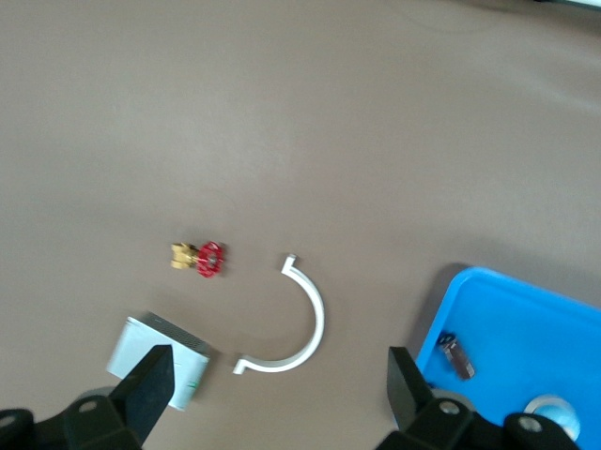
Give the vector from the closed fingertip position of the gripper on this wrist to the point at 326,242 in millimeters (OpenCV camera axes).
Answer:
(44, -43, 367)

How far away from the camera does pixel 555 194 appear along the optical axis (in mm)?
493

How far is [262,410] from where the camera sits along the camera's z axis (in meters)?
0.57

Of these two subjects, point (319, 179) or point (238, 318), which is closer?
point (319, 179)

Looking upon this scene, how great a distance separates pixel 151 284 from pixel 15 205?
0.25 metres

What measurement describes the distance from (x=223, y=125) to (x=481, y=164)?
368mm

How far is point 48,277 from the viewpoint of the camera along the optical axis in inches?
22.87

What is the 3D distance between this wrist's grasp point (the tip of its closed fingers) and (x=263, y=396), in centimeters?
45.2

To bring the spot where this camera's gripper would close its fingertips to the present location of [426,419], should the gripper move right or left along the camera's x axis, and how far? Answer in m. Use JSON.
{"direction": "right", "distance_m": 0.044}

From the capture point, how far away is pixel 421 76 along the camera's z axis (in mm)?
494

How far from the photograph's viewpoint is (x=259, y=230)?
0.54 m

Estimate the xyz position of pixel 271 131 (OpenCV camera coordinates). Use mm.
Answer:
(-45, -140, 522)

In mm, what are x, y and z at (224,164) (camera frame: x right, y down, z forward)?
(-115, -95, 534)

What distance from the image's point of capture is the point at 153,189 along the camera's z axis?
549 millimetres

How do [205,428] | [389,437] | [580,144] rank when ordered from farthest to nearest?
[205,428]
[580,144]
[389,437]

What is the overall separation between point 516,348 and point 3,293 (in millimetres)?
804

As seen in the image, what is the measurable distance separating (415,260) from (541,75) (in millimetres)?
297

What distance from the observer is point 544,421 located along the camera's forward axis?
0.310ft

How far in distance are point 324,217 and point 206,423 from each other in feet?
1.26

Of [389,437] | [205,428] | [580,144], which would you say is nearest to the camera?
[389,437]

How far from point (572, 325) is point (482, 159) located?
0.873 feet

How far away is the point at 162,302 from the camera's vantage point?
56.7 cm

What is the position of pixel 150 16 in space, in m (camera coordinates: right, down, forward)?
(-0.221, -0.308, 0.521)

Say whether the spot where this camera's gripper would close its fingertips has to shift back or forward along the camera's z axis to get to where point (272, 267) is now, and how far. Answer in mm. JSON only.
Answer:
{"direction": "forward", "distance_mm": 379}

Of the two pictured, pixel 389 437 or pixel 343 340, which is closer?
pixel 389 437

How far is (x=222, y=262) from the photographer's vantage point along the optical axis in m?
0.55
